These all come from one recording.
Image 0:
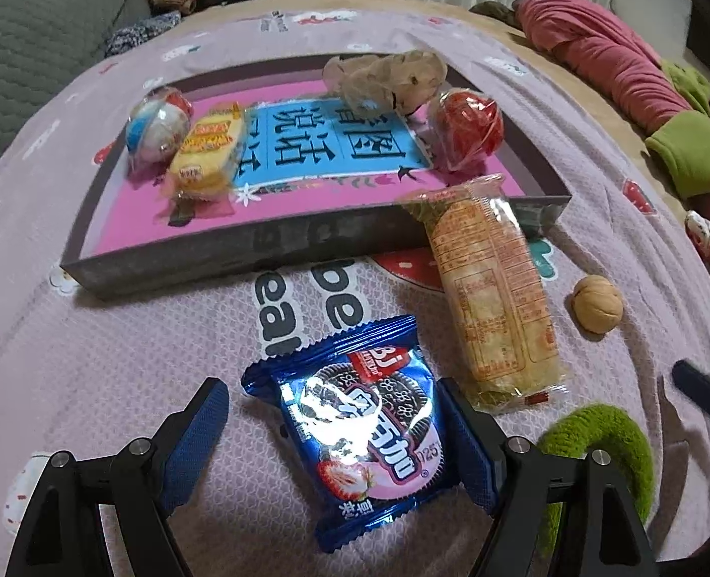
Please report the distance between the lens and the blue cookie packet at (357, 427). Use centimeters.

~9.0 cm

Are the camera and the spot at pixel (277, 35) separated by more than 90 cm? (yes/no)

No

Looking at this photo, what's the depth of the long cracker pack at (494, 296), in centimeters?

~11.1 cm

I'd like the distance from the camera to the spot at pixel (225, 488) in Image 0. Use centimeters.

~9.4 cm

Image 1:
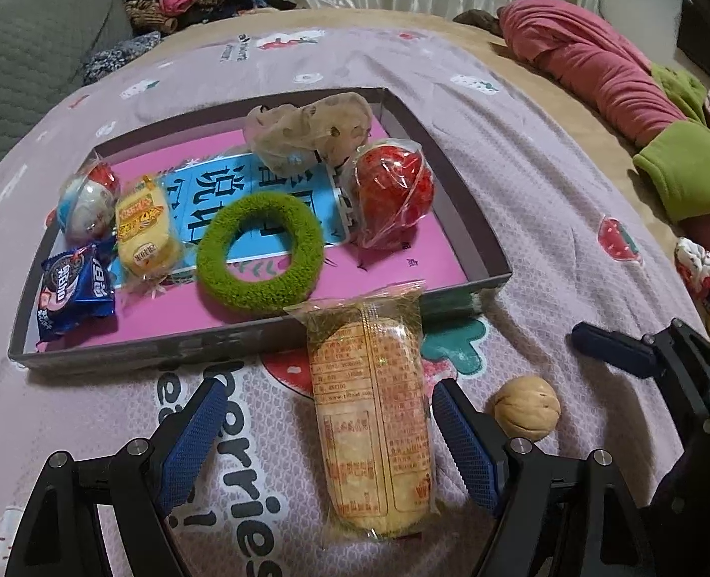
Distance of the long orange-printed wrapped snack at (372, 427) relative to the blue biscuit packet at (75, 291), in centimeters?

~17.6 cm

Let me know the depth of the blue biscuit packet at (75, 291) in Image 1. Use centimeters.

~12.6 cm

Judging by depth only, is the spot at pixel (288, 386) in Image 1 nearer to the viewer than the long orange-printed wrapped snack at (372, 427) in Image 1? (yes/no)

No

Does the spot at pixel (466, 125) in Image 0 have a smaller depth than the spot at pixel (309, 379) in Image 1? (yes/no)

No

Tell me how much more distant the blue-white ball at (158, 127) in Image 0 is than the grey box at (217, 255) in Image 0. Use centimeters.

~2.5 cm

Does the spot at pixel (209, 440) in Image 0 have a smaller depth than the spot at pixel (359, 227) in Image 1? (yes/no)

Yes

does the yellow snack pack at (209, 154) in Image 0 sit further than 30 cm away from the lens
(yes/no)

No

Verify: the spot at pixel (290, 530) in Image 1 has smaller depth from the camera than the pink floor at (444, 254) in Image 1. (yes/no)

Yes

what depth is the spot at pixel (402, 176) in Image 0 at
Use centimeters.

~18.9 cm

